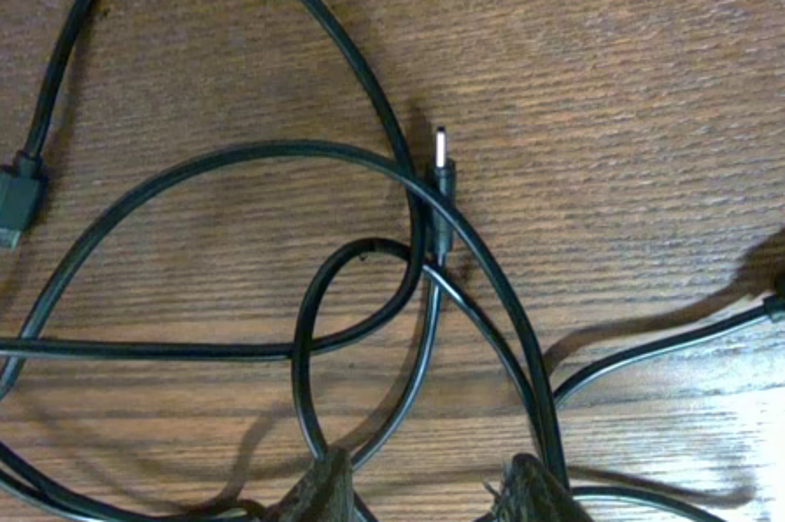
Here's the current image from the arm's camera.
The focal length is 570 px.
How far do the arm's fingertips sit from the plug at (x=16, y=190)?
~0.13 m
